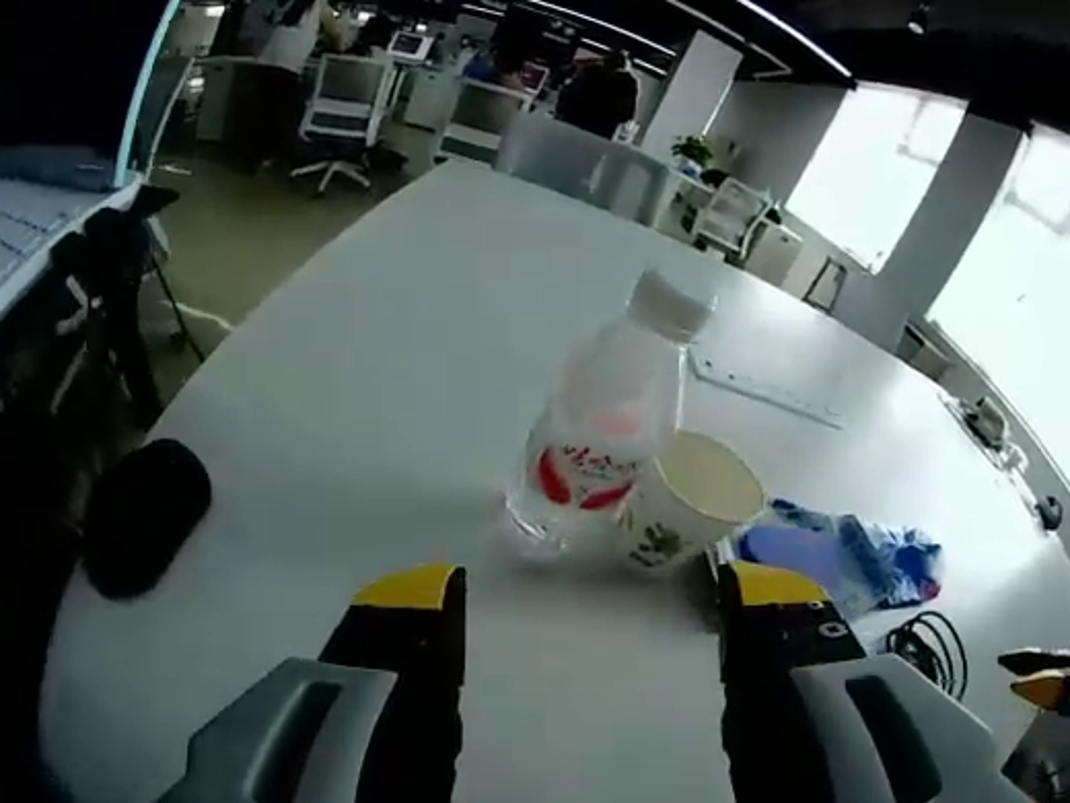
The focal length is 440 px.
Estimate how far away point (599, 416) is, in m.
0.17
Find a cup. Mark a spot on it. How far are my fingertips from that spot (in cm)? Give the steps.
Where the fingertips would meet: at (584, 547), depth ≈ 12.4 cm
Cup: at (678, 521), depth ≈ 22.0 cm
Forward = object depth − fingertip depth = 22.0 − 12.4 = 9.6 cm
Right of the fingertips ≈ 4.8 cm
Down from the fingertips ≈ 2.5 cm
Total distance = √(forward² + right² + down²) = √(9.6² + 4.8² + 2.5²) = 11.0 cm
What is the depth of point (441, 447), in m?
0.28
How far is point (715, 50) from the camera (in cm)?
427.5
